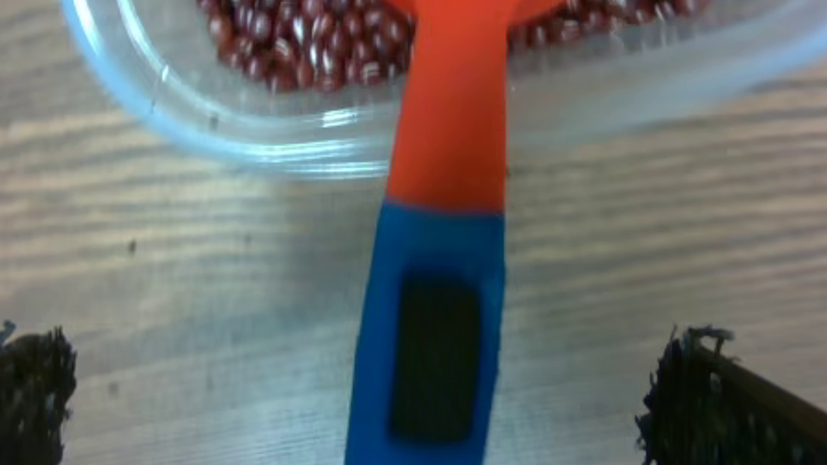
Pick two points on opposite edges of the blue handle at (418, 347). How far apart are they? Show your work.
True size ≈ 2.2 cm
Opposite edges: (359, 341), (497, 356)
Apparent size = sqrt((497 - 359)^2 + (356 - 341)^2) = 139 px
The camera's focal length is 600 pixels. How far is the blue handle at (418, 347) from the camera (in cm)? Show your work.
Distance from the camera = focal length * true size / apparent size = 600 * 2.2 / 139 = 9.5 cm
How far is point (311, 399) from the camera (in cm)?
20.0
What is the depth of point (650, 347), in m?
0.19
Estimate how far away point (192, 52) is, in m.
0.18
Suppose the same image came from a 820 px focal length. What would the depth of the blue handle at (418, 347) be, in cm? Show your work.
Distance from the camera = focal length * true size / apparent size = 820 * 2.2 / 139 = 13.0 cm
